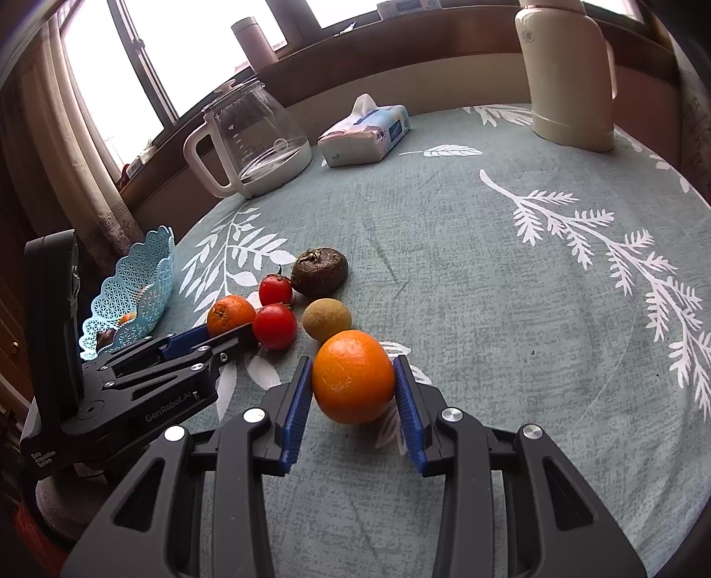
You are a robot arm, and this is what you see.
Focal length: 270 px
[request] In centimeters, what is the displacement from the camera's optical center to the tissue pack? Use the axes x right, y down, z forward.
[reply] (1.3, -19.9, 31.0)
